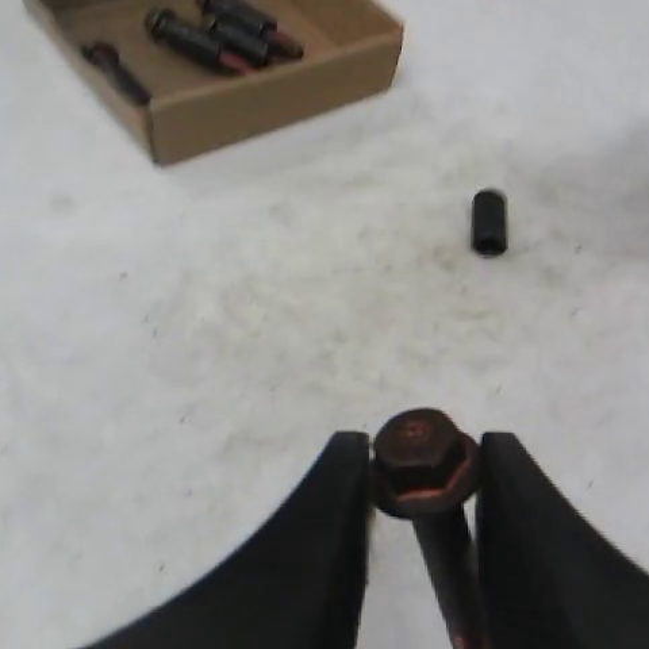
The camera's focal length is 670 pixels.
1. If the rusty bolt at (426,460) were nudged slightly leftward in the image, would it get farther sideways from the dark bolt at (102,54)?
no
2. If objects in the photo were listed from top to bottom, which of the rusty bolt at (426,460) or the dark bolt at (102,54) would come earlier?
the dark bolt
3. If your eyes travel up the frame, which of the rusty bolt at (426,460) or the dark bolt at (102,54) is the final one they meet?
the dark bolt
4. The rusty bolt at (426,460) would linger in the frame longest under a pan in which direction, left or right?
right
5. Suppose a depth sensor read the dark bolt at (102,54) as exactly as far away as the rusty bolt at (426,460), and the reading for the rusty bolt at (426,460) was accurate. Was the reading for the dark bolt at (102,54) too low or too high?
too low
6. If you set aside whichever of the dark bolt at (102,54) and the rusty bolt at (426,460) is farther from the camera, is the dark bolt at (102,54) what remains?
no
